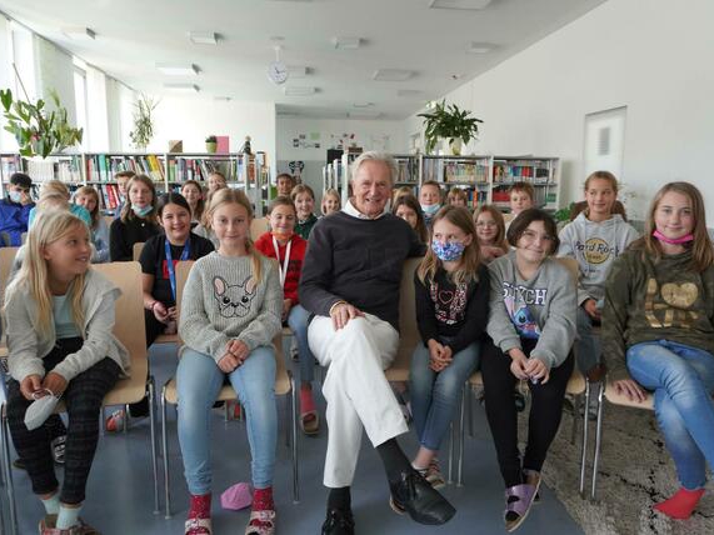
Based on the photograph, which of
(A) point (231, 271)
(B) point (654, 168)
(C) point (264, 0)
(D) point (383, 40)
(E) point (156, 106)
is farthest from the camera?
(E) point (156, 106)

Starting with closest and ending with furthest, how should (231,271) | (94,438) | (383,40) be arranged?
(94,438) → (231,271) → (383,40)

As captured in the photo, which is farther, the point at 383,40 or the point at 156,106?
the point at 156,106

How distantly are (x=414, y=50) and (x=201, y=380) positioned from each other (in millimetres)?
7244

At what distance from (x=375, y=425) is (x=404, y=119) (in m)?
15.3

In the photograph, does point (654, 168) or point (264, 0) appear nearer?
point (654, 168)

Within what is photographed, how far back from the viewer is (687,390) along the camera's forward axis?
1.70 m

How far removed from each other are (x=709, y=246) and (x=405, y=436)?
147cm

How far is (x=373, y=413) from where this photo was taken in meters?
1.66

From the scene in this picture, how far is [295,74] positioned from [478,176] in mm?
4856

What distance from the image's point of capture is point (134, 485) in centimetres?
206

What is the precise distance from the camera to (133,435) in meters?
2.45

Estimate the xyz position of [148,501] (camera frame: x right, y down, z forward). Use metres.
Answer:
(-0.78, 0.87, 1.95)

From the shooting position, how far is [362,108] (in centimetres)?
1380

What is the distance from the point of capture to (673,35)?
14.7ft

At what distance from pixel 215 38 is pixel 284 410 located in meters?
6.44

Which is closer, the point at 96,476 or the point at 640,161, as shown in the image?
the point at 96,476

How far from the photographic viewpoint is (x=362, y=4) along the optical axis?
19.4 ft

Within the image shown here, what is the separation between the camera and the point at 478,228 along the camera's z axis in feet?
9.33

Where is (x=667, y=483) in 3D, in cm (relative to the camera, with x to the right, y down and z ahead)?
(125, 87, 207)

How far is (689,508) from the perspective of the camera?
71.0 inches

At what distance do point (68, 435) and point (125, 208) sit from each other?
2.06m

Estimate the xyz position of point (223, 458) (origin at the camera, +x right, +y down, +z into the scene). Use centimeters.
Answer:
(-58, 83, 227)
